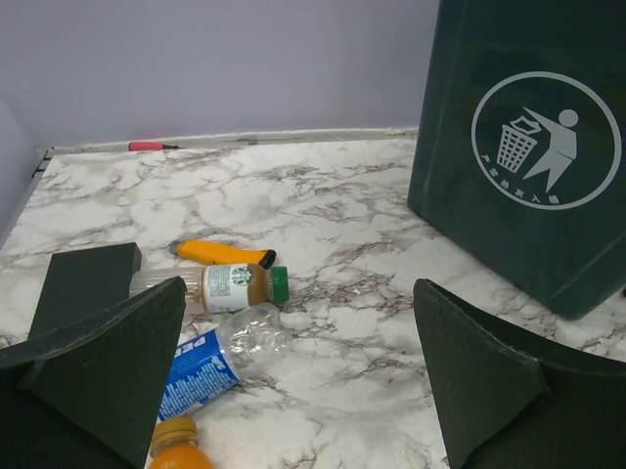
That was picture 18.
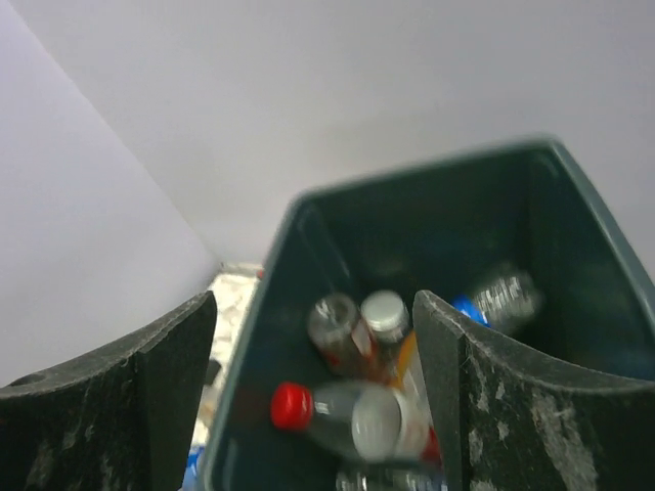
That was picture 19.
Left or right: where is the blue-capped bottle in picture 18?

left

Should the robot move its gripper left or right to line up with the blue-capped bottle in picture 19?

right

